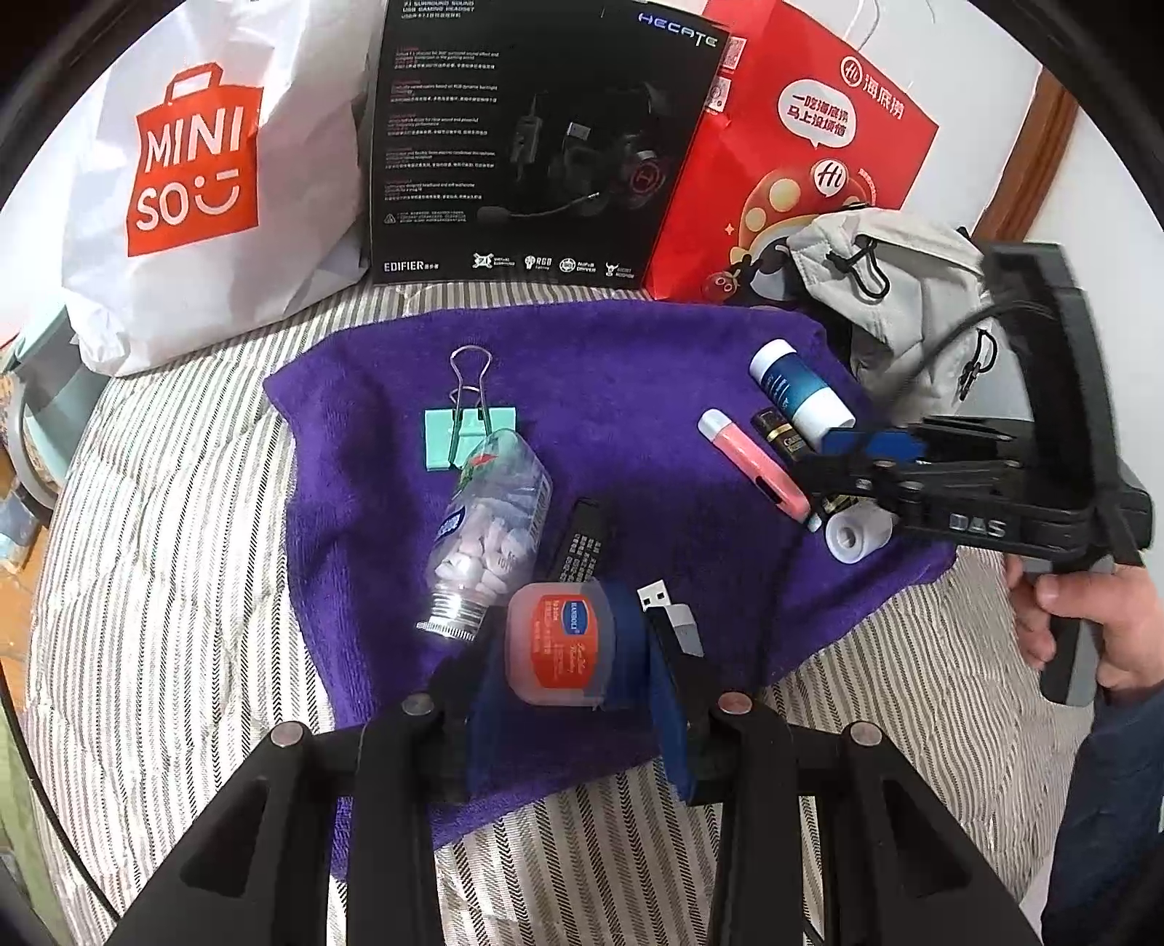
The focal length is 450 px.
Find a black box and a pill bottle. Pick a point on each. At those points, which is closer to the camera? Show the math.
Black box: at (539, 139), depth ≈ 21.0 cm
Pill bottle: at (492, 525), depth ≈ 15.1 cm
Depths: 15.1 < 21.0
Answer: pill bottle
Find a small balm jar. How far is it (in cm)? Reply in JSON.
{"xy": [559, 641], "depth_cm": 10.6}
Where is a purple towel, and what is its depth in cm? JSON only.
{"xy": [619, 379], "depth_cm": 25.4}
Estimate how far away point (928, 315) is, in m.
0.241
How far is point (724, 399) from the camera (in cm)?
26.7
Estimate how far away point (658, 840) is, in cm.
13.1
